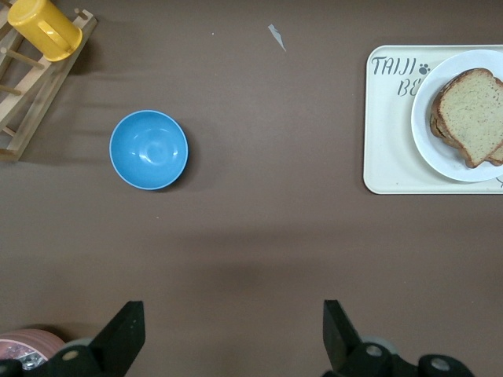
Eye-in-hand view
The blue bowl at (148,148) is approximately 13 cm in width.
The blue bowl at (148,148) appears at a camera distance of 56 cm.
